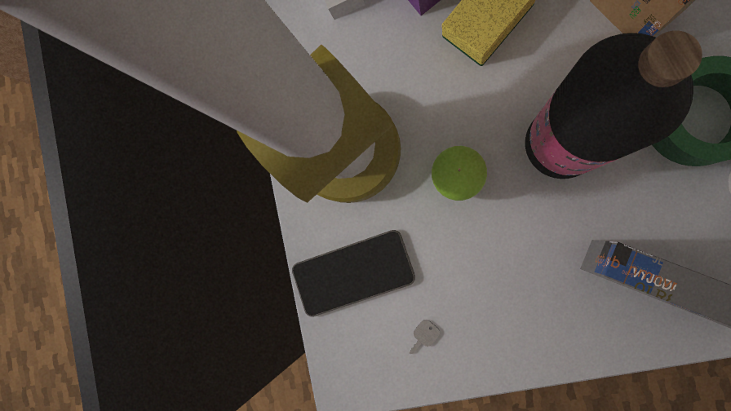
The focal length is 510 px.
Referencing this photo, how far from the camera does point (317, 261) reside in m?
0.646

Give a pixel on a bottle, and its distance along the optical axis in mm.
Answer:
(614,103), 352 mm

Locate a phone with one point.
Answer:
(353, 273)

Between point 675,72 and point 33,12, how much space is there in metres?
0.327

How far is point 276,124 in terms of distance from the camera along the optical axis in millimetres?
347

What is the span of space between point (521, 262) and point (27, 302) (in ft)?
5.243

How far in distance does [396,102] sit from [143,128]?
378mm

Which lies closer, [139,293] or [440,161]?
[440,161]

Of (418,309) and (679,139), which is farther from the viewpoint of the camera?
(418,309)

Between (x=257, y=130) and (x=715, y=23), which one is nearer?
(x=257, y=130)

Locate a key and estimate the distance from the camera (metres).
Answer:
(425, 334), 0.623 metres

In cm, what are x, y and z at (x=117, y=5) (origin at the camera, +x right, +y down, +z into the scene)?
(-8.9, -7.2, 18.2)

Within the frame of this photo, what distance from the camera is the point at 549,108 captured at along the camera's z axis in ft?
1.526

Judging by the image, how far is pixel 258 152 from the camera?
449 millimetres

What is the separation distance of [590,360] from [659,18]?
38.4 cm

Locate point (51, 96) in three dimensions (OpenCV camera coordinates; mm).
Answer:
(-355, -123, 573)

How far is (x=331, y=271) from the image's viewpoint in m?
0.642

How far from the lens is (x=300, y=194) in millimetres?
470

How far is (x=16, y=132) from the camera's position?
5.315ft

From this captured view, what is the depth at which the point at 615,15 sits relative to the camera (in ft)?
1.934
